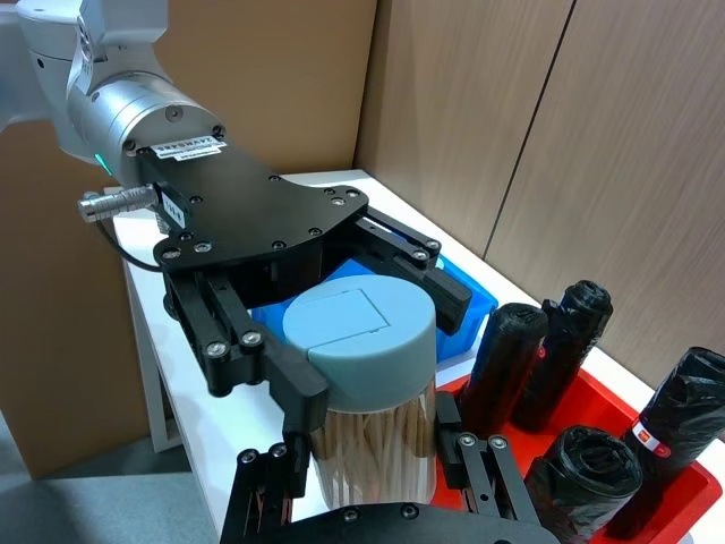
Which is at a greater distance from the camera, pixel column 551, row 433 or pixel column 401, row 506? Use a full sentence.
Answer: Measured from the camera, the farther of pixel column 551, row 433 and pixel column 401, row 506 is pixel column 551, row 433.
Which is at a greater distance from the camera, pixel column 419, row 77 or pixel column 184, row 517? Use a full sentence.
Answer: Measured from the camera, the farther of pixel column 419, row 77 and pixel column 184, row 517 is pixel column 184, row 517.
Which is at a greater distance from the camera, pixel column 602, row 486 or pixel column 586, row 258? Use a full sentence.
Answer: Measured from the camera, the farther of pixel column 602, row 486 and pixel column 586, row 258 is pixel column 586, row 258.
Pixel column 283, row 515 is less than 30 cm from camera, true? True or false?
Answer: true
